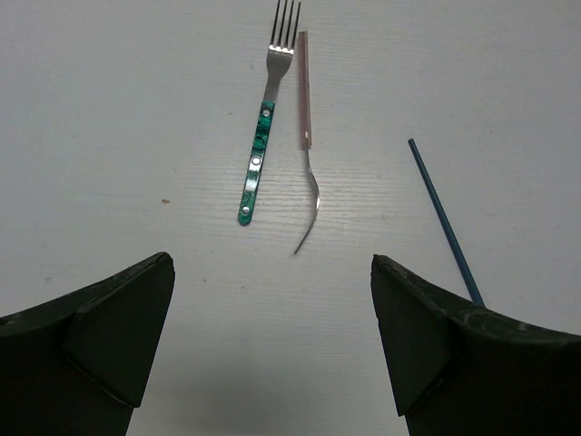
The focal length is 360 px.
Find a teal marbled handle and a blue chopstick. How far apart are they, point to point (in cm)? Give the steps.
Teal marbled handle: pixel (267, 109), depth ≈ 32.7 cm
Blue chopstick: pixel (452, 241), depth ≈ 32.5 cm
Gap across the image ≈ 20.8 cm
Depth gap = 32.7 - 32.5 = 0.2 cm
Distance = √(gap across the image² + depth gap²) = √(20.8² + 0.2²) = 20.8 cm
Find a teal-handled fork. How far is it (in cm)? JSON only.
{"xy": [279, 56], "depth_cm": 34.3}
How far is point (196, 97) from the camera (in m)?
0.34
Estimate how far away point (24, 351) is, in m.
0.07
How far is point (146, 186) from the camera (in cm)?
32.2
